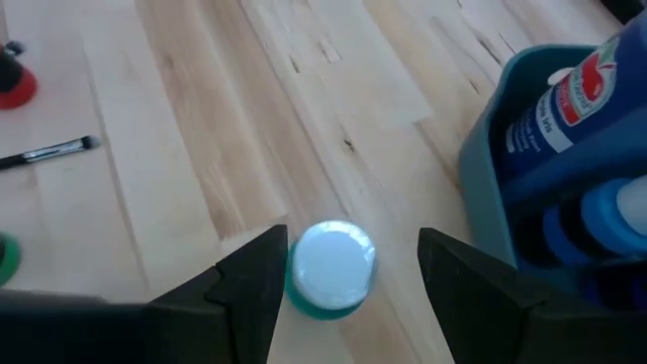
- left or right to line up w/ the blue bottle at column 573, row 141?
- Pretty sure it's right.
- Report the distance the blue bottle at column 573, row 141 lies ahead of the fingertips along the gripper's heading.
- 0.053 m or so.
